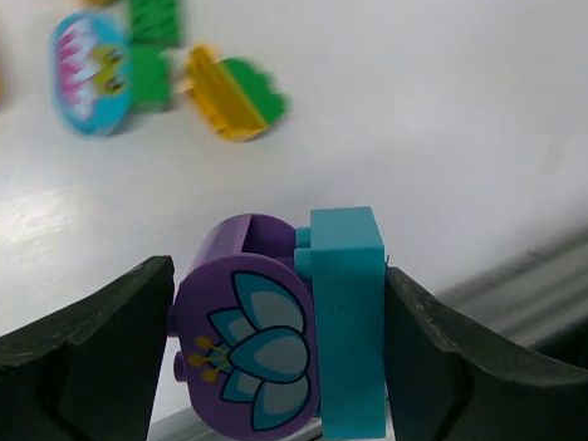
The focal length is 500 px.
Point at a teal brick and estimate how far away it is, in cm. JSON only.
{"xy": [347, 315], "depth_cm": 13.3}
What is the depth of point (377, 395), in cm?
14.1
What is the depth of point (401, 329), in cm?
11.5
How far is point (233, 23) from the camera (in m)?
0.32
